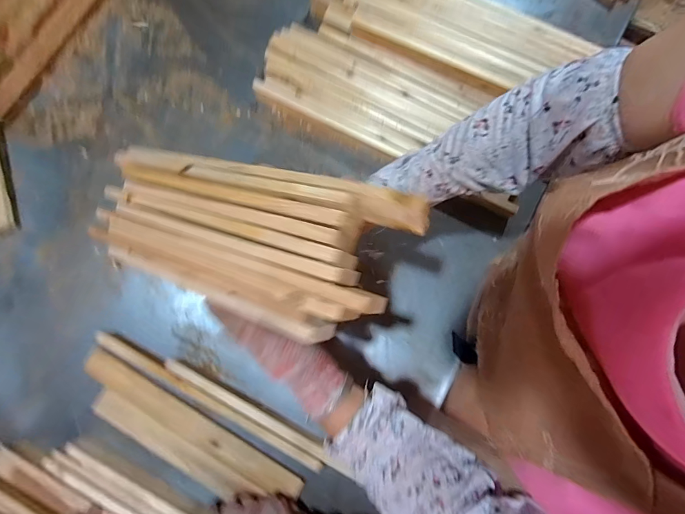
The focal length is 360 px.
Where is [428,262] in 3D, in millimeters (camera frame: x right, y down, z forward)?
(147, 9, 614)

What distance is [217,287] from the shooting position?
0.397 m

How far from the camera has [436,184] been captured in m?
0.414

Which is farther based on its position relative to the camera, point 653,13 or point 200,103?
point 653,13

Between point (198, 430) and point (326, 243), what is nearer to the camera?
point (326, 243)

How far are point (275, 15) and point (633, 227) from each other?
0.730m

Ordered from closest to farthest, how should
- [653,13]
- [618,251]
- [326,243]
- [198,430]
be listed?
[618,251] < [326,243] < [198,430] < [653,13]

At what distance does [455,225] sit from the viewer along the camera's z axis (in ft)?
2.045

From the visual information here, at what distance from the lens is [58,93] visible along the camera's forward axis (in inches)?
26.13

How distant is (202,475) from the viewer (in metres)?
0.544

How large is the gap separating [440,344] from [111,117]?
2.354 feet

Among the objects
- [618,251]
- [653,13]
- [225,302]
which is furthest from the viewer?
[653,13]

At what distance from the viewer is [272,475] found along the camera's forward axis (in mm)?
547

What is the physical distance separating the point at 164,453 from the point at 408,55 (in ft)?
2.510

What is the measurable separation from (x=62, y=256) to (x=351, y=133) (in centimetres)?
55.4

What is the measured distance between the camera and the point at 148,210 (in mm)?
475

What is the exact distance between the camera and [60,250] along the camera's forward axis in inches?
25.06

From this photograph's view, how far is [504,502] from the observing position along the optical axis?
0.306m

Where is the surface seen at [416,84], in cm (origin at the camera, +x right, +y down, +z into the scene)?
(13.1, -30.4, 63.8)

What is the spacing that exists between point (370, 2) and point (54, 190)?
65.2cm

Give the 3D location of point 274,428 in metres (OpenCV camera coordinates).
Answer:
(-0.102, 0.257, 0.539)

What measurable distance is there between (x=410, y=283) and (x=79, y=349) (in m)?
0.560
